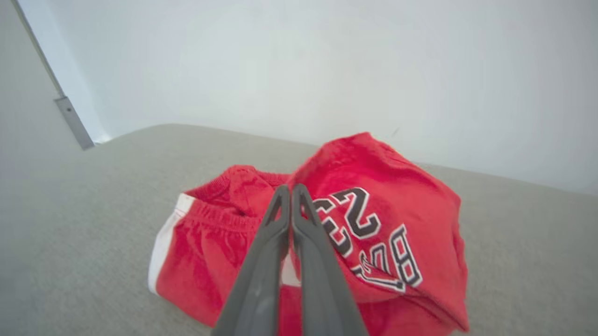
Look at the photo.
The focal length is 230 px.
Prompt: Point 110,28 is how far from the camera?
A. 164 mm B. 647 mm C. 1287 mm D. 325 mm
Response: B

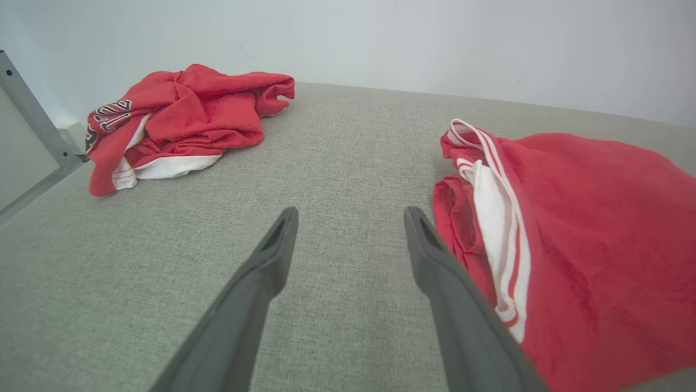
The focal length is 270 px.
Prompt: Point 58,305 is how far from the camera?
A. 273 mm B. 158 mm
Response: B

